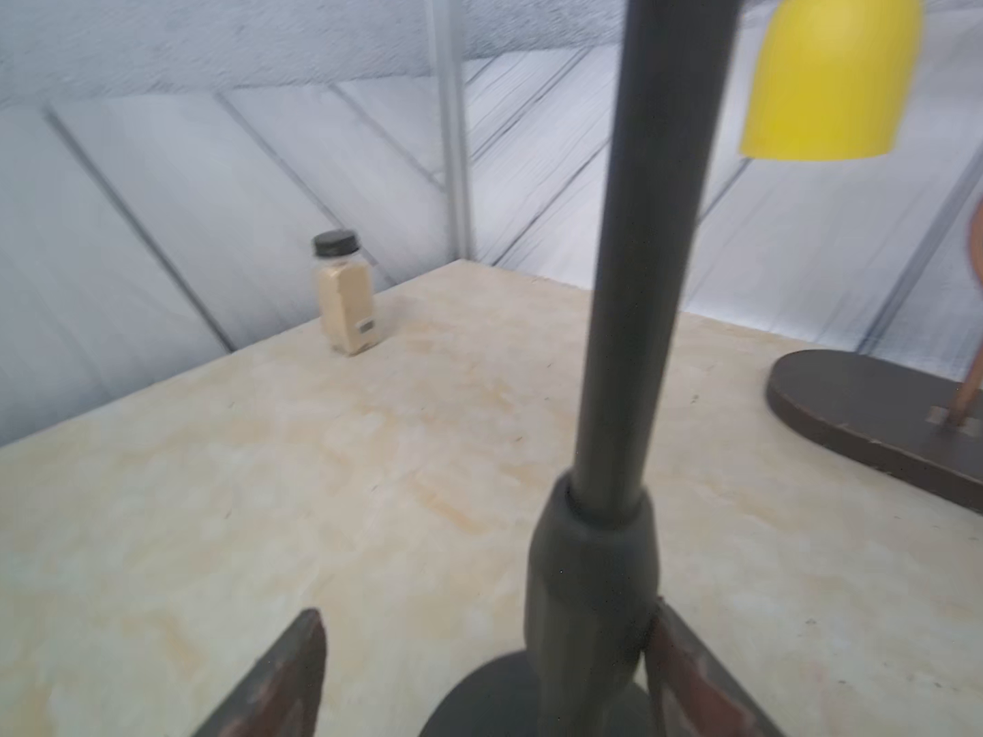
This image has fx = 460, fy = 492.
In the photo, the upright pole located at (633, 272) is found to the right of the gripper.
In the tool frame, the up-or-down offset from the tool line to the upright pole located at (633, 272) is 7.1 centimetres up.
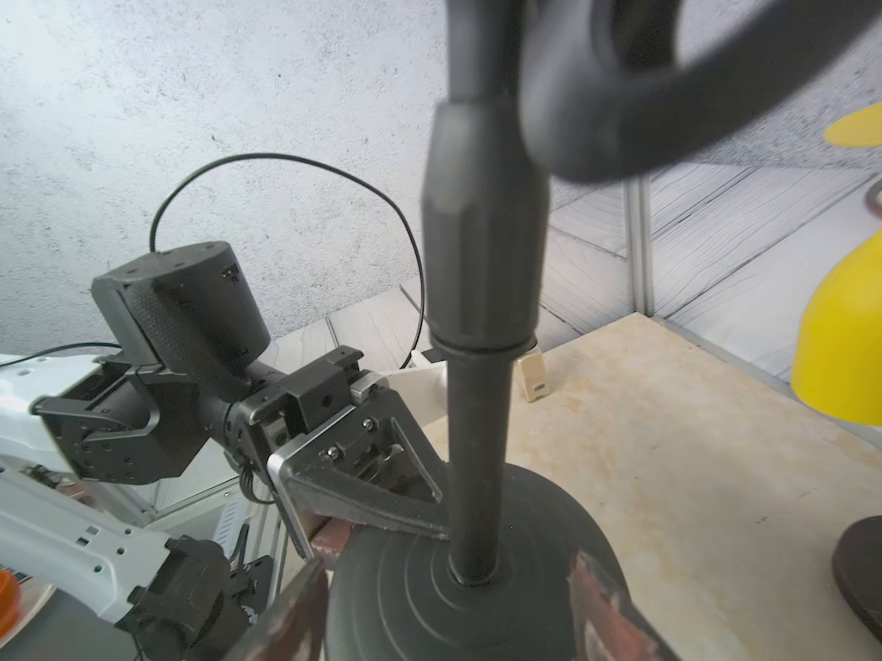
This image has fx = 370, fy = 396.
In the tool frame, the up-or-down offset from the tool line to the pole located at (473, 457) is 2.4 centimetres up.
